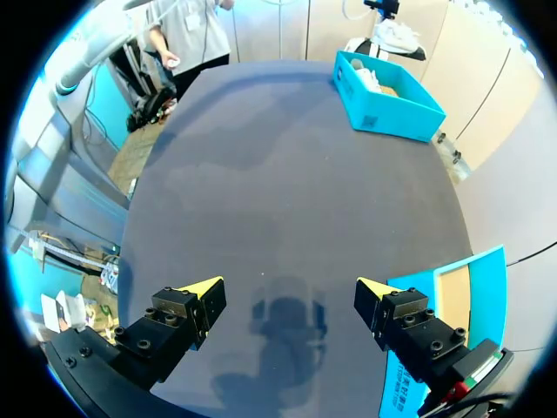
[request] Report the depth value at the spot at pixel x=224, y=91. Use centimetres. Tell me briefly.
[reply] Approximately 55.9 centimetres.
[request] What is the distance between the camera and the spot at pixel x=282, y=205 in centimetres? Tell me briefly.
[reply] It's about 37.5 centimetres away.
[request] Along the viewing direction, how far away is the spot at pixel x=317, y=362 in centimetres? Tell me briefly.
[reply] It's 25.6 centimetres away.
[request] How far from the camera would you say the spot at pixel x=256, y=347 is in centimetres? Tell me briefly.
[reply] Somewhere near 26.7 centimetres.
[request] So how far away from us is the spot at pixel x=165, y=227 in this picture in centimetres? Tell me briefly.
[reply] About 35.2 centimetres from the camera.
